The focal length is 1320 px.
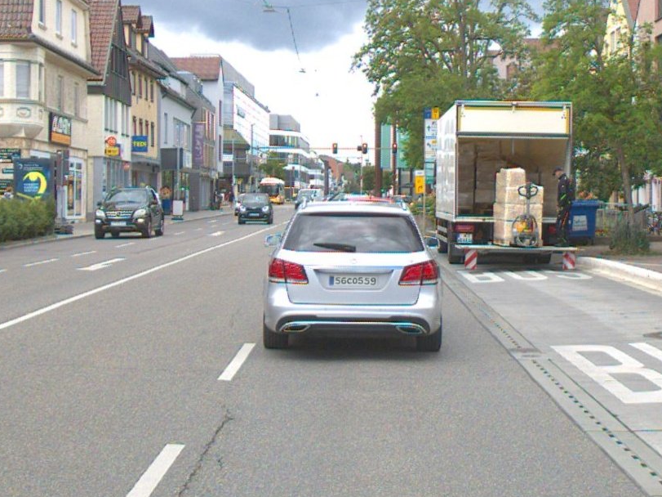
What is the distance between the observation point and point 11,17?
52.5 metres

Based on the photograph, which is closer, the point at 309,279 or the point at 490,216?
the point at 309,279

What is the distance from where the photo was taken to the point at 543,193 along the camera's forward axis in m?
27.4

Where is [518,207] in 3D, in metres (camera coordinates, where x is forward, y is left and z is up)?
(27.31, -3.90, 0.82)

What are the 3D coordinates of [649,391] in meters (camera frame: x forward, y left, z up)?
(10.62, -2.57, -1.10)

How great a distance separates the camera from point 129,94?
248 ft

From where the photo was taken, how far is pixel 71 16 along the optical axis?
60.5m

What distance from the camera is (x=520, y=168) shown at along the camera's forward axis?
3353 centimetres

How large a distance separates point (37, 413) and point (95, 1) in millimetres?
65682

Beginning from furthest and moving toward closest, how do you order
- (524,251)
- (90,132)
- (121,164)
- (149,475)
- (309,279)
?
(121,164)
(90,132)
(524,251)
(309,279)
(149,475)

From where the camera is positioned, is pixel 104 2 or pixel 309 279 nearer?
pixel 309 279

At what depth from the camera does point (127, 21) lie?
79.0 m

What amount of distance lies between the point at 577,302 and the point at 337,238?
19.6 ft

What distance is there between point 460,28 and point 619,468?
73114mm

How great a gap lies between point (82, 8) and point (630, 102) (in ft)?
114

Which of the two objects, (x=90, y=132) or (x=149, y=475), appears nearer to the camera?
(x=149, y=475)

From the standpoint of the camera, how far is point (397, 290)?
12.3 metres

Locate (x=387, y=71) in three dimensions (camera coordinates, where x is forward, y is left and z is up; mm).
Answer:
(79186, -3420, 10170)

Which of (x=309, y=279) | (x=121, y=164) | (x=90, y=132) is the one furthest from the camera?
(x=121, y=164)

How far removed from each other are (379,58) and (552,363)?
67.4 m

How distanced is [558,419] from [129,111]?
226ft

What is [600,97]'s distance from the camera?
34.1 meters

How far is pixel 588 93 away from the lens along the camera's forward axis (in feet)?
110
